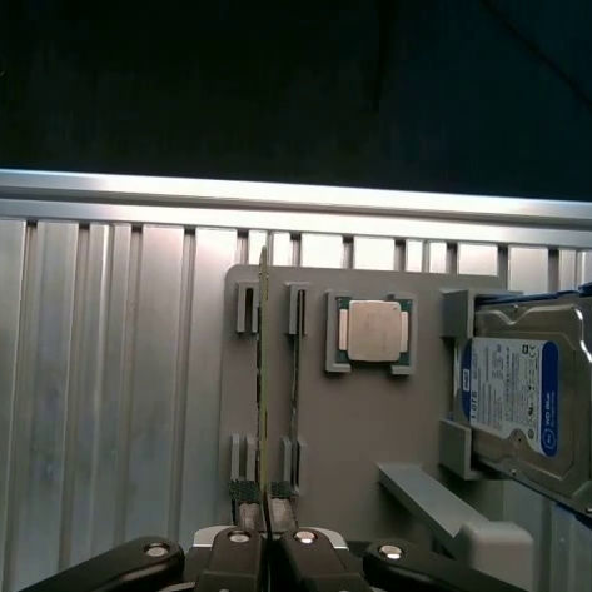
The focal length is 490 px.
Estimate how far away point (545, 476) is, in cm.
25.1
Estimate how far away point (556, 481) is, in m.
0.243
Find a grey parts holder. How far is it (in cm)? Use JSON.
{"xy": [368, 416], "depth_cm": 35.9}
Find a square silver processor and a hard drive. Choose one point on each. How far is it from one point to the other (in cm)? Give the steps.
Square silver processor: at (377, 341), depth ≈ 34.8 cm
Hard drive: at (546, 399), depth ≈ 25.3 cm
Difference in the image plane ≈ 6.6 cm
Depth difference = 34.8 - 25.3 = 9.5 cm
Straight-line distance = √(difference in the image plane² + depth difference²) = √(6.6² + 9.5²) = 11.6 cm
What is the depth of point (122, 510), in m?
0.358
